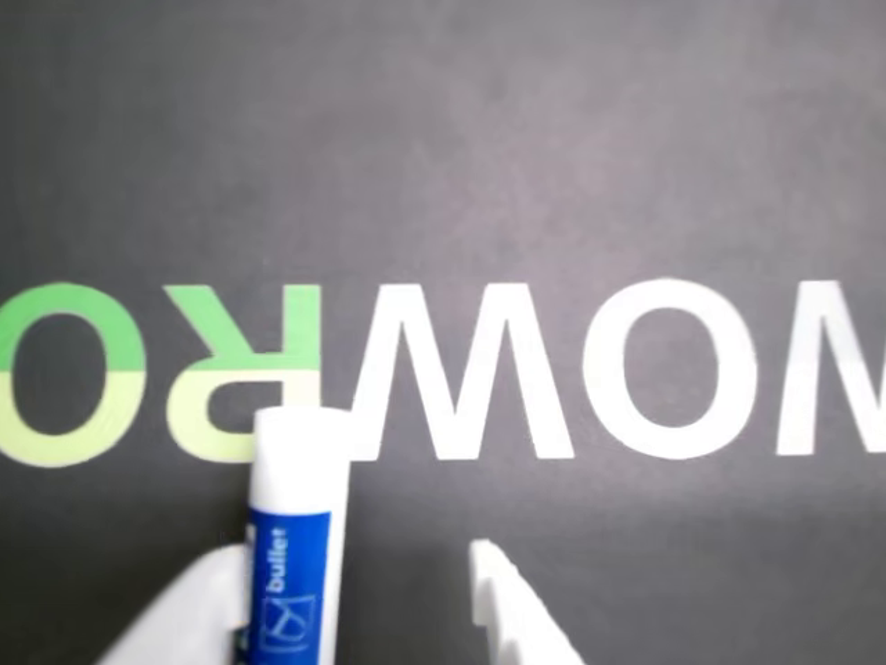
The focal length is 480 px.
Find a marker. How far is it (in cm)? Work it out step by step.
Location: (302, 450)
Opposite edges: (246, 533), (343, 540)
Size in pixels = sqrt((343 - 246)**2 + (540 - 533)**2) = 97 px
True size ~ 1.7 cm
Distance from the camera = focal length * true size / size in pixels = 480 * 1.7 / 97 = 8.4 cm
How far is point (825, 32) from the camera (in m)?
0.116
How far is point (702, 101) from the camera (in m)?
0.114
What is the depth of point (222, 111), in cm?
11.2
